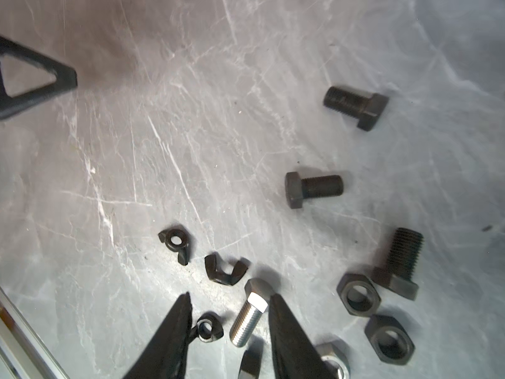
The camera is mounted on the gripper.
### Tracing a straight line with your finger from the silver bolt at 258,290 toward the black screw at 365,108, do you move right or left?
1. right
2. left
1

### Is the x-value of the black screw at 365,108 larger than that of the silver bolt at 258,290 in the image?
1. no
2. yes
2

